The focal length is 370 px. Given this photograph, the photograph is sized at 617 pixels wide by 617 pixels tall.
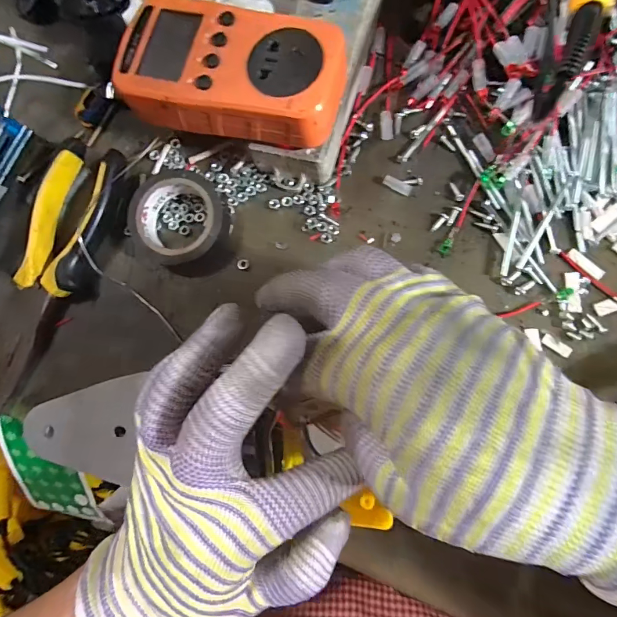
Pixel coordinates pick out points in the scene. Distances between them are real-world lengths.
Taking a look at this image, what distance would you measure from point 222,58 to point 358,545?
287mm

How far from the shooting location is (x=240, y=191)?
0.854 ft

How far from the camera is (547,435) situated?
11.3 cm

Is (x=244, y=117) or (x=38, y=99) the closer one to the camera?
(x=244, y=117)

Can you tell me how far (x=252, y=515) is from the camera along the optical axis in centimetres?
15.0

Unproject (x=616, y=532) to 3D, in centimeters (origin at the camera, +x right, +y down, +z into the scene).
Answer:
(8.6, 6.3, 10.5)

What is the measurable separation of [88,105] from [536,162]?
31.8 cm

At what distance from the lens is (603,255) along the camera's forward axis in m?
0.23

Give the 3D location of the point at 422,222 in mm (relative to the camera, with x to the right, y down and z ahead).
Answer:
(77, -58, 250)

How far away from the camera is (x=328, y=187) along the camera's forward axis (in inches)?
9.88

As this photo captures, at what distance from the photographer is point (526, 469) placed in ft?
0.36

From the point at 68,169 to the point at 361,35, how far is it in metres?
0.22

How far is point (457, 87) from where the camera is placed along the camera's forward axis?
24.8cm

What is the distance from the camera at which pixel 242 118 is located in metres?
0.21

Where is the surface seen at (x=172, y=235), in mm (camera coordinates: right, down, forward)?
(-95, -51, 263)

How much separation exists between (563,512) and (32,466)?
0.32m

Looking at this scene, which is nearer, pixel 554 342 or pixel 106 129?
pixel 554 342

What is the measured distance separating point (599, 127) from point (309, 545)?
0.29m

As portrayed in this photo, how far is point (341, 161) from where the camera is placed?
0.833 feet

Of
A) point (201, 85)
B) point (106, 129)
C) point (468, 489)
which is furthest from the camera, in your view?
point (106, 129)

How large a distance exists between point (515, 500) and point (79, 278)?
27.1 centimetres

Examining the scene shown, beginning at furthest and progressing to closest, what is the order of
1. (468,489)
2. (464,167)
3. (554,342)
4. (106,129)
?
(106,129) > (464,167) > (554,342) > (468,489)

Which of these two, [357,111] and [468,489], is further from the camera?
[357,111]
